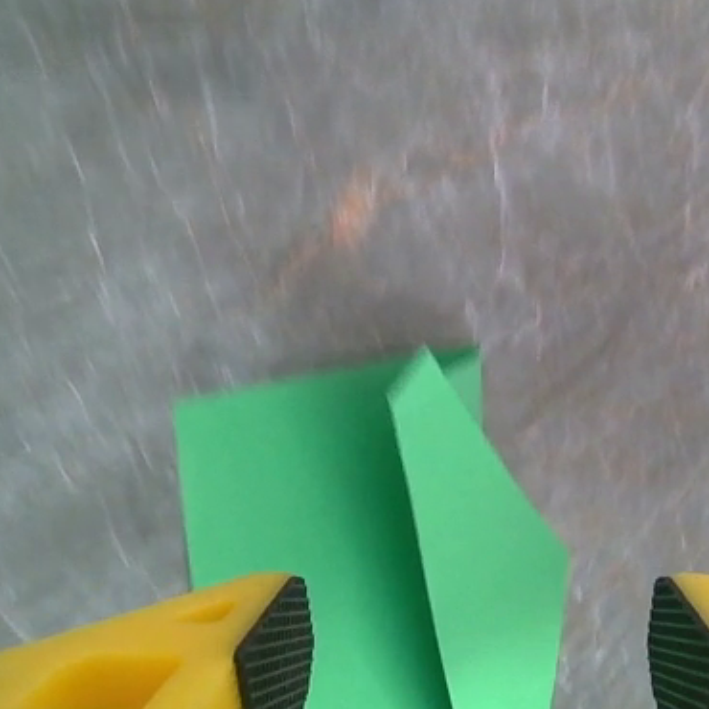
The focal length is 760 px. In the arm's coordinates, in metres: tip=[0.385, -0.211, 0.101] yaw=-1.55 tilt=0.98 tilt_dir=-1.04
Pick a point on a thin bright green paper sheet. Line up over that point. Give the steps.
Thin bright green paper sheet: at (357, 480)
Going straight down, the gripper lands at: (132, 500)
Gap right in the picture ≈ 0.058 m
Gap up in the picture ≈ -0.006 m (as if seen from straight overhead; perspective puts the point's pixel above the landing spot)
Picture right, in the arm's axes = (cos(yaw), sin(yaw)) = (cos(-1.55), sin(-1.55)) = (0.021, -1.000)
Picture up, in the arm's axes = (-sin(yaw), cos(yaw)) = (1.000, 0.021)
Move = gap right × picture right + gap up × picture up = 0.058 × (0.021, -1.000) + (-0.006) × (1.000, 0.021) = (-0.005, -0.058) m
New position = tip + move = (0.385, -0.211) + (-0.005, -0.058) = (0.380, -0.269) m
Length of the move = √((-0.005)² + (-0.058)²) = 0.058 m
Lined up before moving (within 0.02 m)? 0.058 ≥ 0.02, so no
